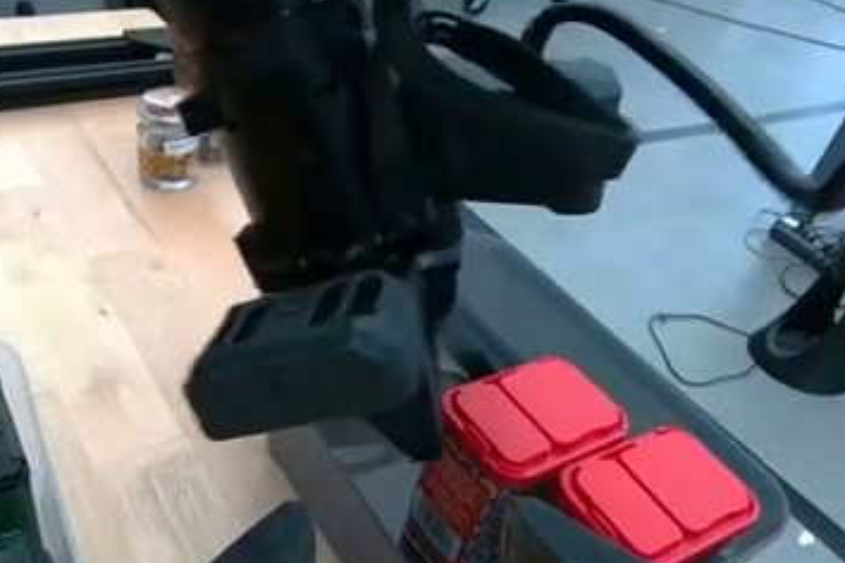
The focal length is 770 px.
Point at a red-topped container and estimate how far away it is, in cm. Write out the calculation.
Pixel: (652, 492)
Opposite edges: (605, 451), (719, 555)
Size in the image = sqrt((719 - 605)^2 + (555 - 451)^2) = 154 px
Actual size: about 5.2 cm
Distance = focal length * actual size / size in the image = 770 * 5.2 / 154 = 26.0 cm
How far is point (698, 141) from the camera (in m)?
2.911
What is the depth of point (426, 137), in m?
0.220
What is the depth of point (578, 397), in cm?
30.1
